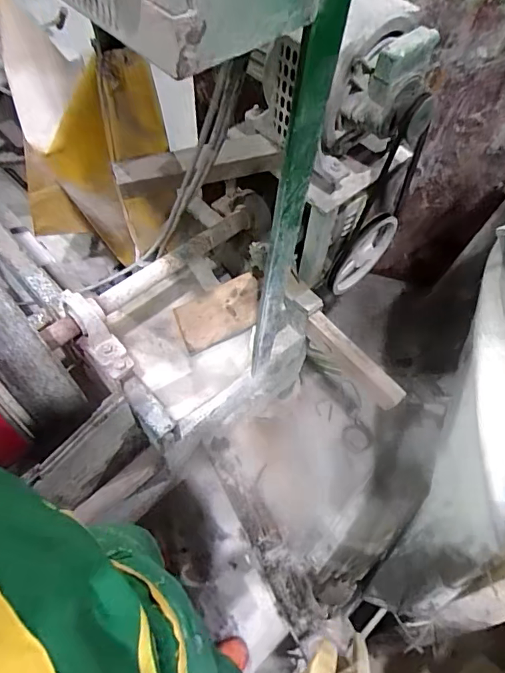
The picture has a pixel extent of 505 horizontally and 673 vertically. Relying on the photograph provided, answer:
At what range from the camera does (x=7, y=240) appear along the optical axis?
109.7 cm

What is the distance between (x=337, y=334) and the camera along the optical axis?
1.050 metres

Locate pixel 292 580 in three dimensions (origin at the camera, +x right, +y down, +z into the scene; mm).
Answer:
(78, 470, 883)

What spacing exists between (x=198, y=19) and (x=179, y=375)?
0.756m

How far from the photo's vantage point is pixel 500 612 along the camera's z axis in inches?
24.58

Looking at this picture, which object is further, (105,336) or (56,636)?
(105,336)

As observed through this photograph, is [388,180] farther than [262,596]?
No

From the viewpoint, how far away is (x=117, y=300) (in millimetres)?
853

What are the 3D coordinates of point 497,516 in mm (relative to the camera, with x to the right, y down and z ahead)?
(368, 271, 688)

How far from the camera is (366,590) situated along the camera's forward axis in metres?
0.984

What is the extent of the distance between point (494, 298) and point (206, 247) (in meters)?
0.571

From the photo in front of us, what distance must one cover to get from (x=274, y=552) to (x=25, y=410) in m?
0.557

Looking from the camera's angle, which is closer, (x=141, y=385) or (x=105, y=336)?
(x=105, y=336)

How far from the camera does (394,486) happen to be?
1217 mm

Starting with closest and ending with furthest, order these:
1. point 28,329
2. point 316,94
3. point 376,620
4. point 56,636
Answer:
point 56,636
point 316,94
point 28,329
point 376,620

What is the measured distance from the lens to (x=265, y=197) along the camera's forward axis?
3.358 feet

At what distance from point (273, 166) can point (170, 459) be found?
0.636 metres

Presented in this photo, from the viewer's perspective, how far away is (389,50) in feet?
2.240

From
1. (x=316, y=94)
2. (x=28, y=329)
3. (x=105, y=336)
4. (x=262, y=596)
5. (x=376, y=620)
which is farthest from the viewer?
(x=262, y=596)

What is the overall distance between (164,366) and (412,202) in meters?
0.889

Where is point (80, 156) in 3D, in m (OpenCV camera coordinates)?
(-0.350, -0.366, 0.930)

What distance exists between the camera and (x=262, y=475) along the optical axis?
1328 millimetres

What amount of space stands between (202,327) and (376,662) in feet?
2.983
